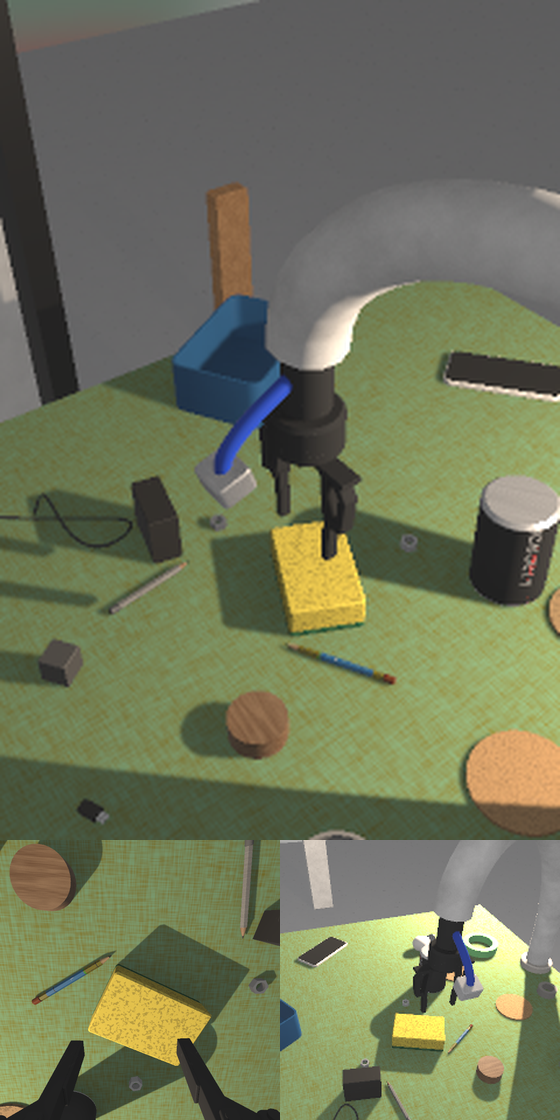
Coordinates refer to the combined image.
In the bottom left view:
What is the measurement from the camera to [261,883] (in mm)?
204

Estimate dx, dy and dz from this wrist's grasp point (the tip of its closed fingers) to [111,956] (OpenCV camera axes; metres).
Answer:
(-0.026, -0.067, 0.095)

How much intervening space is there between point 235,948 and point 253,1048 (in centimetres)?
14.2

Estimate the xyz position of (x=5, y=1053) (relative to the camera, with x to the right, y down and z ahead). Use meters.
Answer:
(-0.173, 0.094, 0.240)

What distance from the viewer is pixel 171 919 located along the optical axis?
0.680ft

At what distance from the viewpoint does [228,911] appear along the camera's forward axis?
8.27 inches

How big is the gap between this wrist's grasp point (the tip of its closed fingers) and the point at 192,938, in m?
0.14

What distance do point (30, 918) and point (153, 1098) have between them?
0.929 feet

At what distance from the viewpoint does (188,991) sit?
23.5 cm

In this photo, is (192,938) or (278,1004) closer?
(192,938)

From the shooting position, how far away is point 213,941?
0.717 ft

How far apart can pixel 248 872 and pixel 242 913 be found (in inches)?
1.45

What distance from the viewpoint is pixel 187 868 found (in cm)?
19.4

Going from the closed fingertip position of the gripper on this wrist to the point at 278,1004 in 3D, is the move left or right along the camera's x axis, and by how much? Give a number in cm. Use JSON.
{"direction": "right", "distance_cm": 17.7}

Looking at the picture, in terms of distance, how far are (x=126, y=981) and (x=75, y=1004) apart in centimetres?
8.1

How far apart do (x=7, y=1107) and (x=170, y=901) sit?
34.4 centimetres

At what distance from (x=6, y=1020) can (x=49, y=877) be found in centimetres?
17.3

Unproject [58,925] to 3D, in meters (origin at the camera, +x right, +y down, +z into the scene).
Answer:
(-0.086, -0.057, 0.199)

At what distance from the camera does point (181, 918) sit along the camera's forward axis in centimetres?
20.8

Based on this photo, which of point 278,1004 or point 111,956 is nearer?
point 111,956

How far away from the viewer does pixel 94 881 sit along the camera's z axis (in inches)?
7.46

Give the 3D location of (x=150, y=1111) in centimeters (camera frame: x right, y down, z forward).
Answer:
(1.6, 19.6, 29.0)

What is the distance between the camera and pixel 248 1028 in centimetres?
25.8
